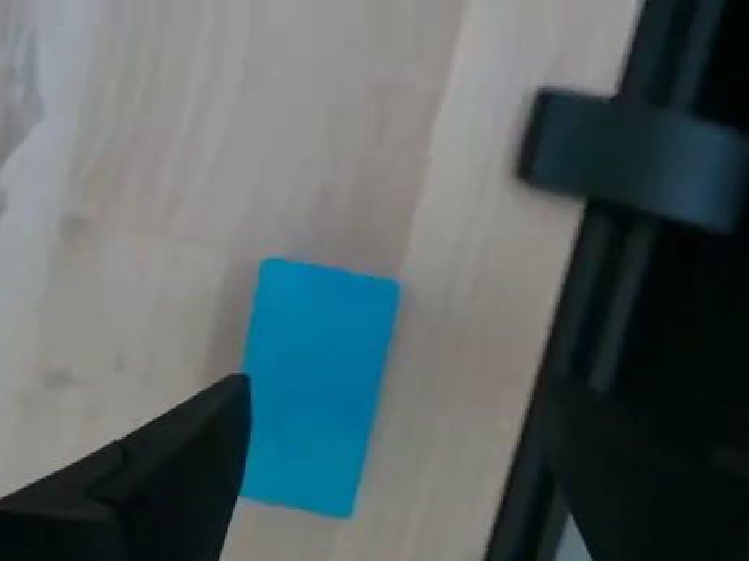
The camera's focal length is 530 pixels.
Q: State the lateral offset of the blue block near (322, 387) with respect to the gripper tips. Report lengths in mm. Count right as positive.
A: -15
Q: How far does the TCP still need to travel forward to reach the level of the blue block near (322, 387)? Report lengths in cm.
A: 1.4
